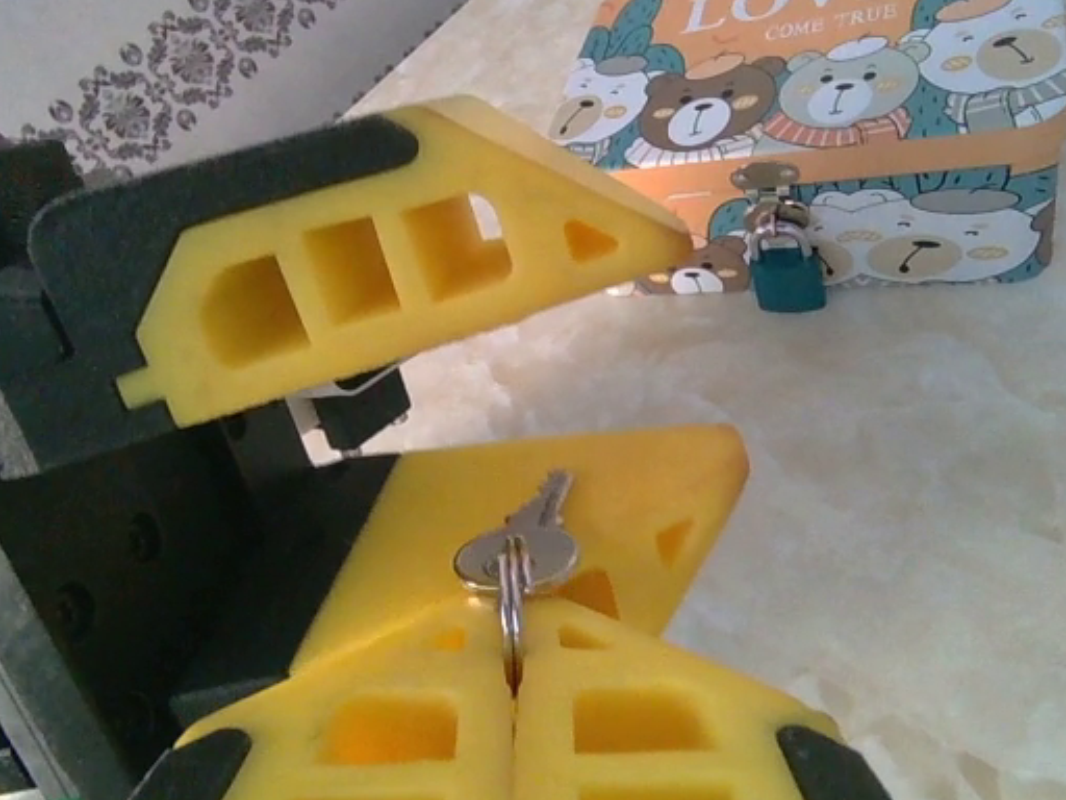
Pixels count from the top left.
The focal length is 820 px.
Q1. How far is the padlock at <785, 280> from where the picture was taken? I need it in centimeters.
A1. The padlock at <785, 280> sits about 30.2 centimeters away.

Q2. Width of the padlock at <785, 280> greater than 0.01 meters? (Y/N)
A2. Y

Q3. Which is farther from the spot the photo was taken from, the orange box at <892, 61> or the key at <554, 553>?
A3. The orange box is further.

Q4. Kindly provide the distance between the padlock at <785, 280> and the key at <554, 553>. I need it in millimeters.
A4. approx 232 millimeters

